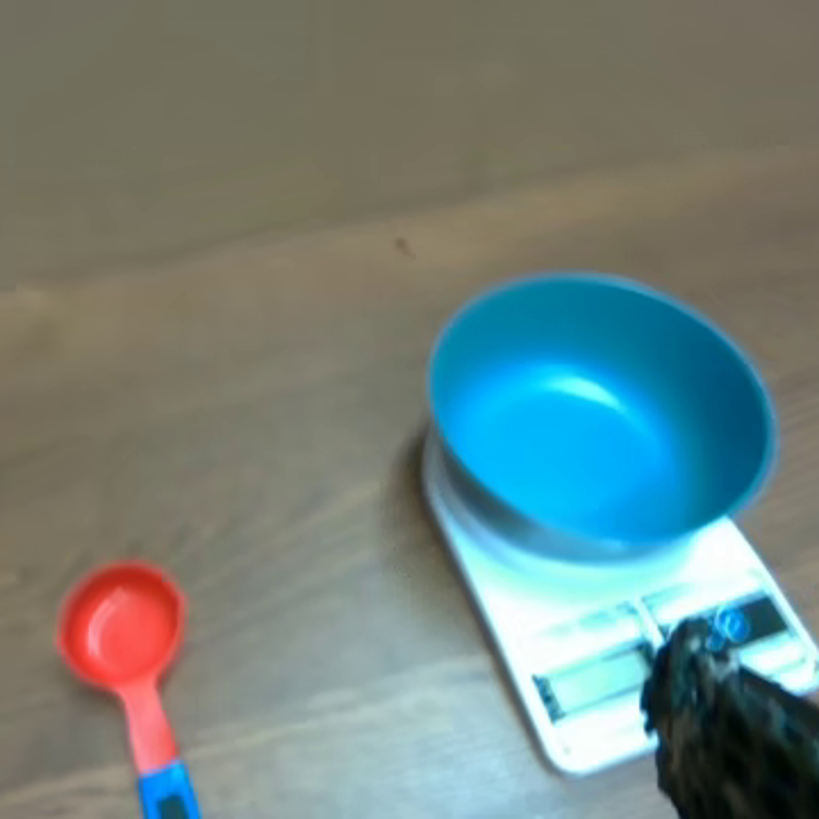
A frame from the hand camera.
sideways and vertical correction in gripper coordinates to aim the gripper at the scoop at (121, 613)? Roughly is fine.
left by 4 in and down by 8 in
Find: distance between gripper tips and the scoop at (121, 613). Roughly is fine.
13 in
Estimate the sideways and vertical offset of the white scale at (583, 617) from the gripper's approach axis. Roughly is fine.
right by 6 in and down by 8 in
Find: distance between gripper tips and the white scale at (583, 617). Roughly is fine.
13 in
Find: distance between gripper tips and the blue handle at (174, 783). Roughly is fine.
11 in
